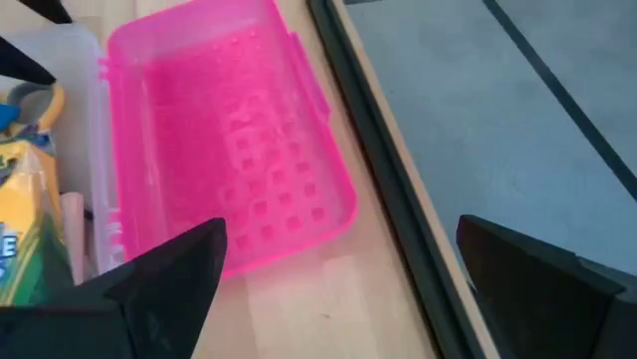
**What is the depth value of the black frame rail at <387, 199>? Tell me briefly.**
Measured from the camera, the black frame rail at <387, 199> is 21.4 cm away.

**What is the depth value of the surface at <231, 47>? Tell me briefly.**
Measured from the camera, the surface at <231, 47> is 28.3 cm away.

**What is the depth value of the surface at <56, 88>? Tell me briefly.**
Measured from the camera, the surface at <56, 88> is 24.8 cm away.

